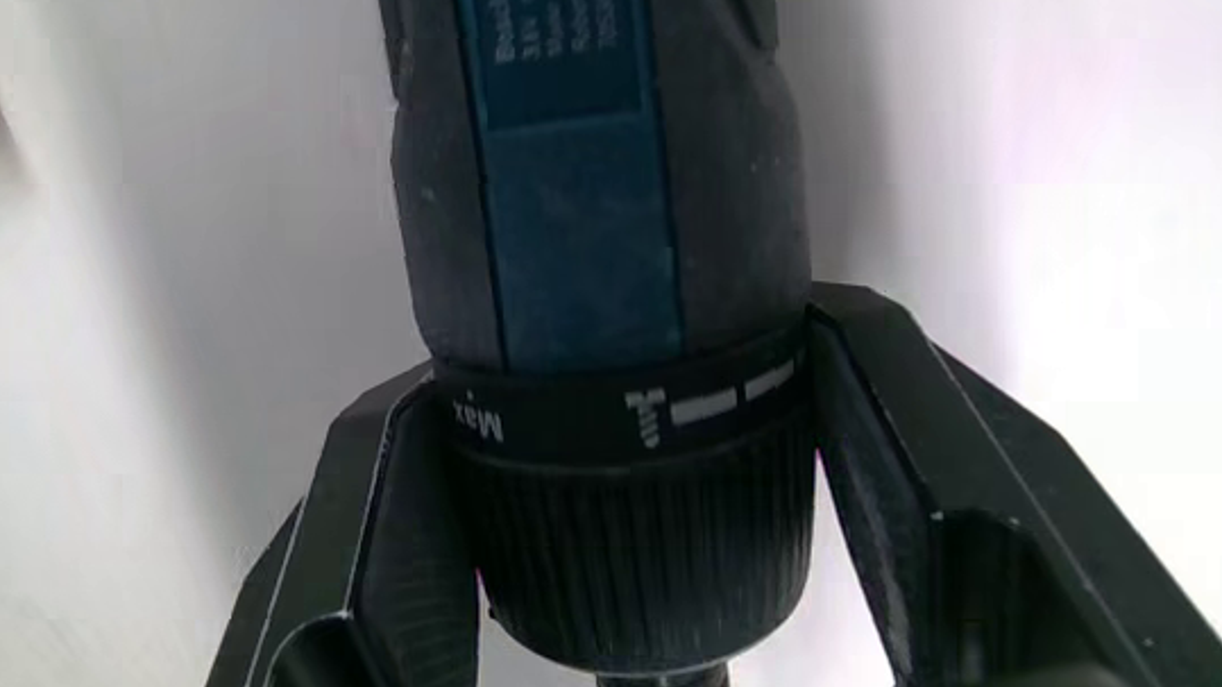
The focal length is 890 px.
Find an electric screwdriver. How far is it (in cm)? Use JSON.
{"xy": [595, 157], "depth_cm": 7.0}
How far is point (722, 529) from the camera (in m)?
0.08
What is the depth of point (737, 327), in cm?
7.5
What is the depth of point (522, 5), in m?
0.07
